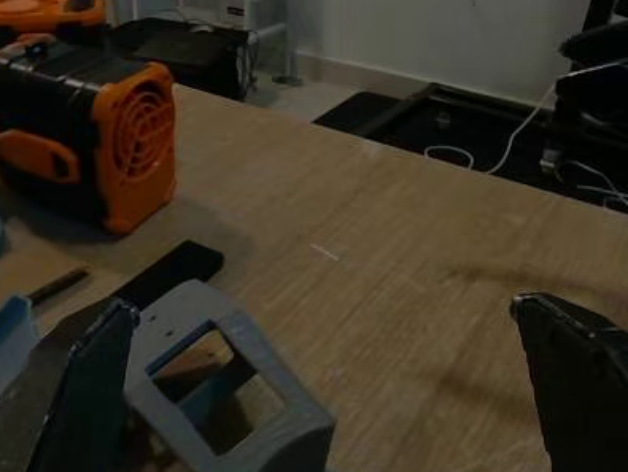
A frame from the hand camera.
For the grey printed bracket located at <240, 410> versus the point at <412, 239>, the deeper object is the point at <412, 239>.
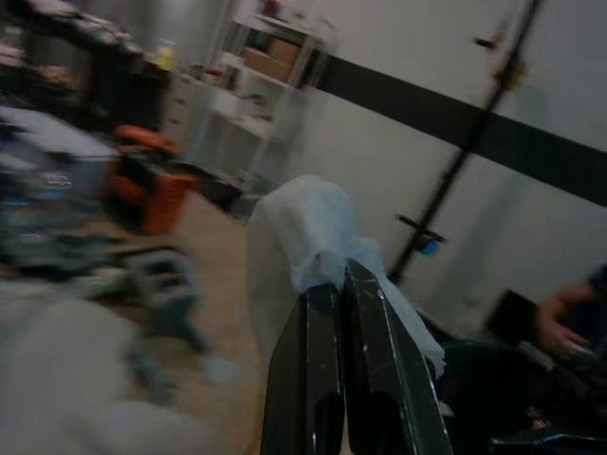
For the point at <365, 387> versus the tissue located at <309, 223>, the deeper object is the tissue located at <309, 223>.
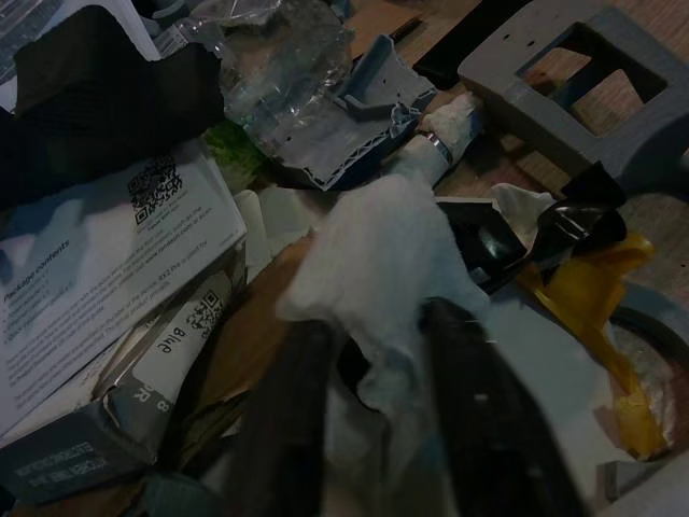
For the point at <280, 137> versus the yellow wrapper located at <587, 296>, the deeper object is the point at <280, 137>.
